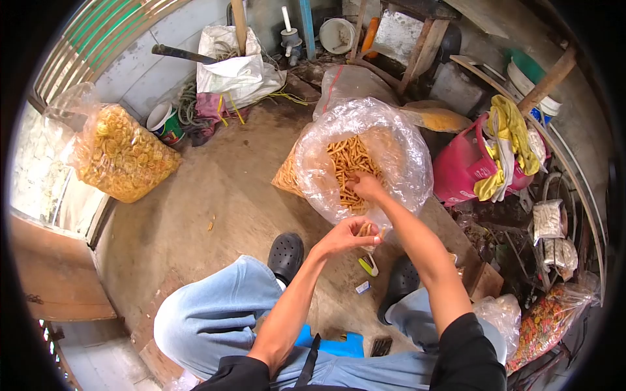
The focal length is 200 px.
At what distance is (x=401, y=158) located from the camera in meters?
0.507

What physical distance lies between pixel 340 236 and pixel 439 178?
51.2cm

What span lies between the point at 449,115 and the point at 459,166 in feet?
0.638

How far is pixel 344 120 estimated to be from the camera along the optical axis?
1.505 feet

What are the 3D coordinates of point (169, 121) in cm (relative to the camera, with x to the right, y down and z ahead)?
(-73.0, -40.9, 74.0)

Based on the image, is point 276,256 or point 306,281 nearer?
point 306,281

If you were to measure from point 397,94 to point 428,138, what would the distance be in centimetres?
26.5

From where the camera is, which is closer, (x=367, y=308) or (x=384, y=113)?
(x=384, y=113)

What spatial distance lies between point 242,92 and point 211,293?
870mm

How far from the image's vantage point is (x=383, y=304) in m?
0.622

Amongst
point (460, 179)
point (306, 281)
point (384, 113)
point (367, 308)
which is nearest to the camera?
point (306, 281)

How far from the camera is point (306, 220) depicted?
756 mm

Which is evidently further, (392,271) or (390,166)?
(392,271)

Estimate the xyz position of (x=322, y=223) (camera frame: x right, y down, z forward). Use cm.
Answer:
(2.3, 7.8, 76.0)

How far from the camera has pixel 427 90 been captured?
39.41 inches

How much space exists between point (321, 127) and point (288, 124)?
449mm

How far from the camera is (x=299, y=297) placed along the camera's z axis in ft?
1.175

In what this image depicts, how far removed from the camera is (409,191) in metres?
0.512

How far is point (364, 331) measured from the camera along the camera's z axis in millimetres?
631

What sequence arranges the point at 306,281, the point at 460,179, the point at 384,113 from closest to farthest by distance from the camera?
the point at 306,281 → the point at 384,113 → the point at 460,179

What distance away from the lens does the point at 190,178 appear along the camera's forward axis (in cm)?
81.5

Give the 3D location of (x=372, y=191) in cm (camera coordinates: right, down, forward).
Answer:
(14.1, -3.0, 48.7)

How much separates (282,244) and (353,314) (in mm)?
372
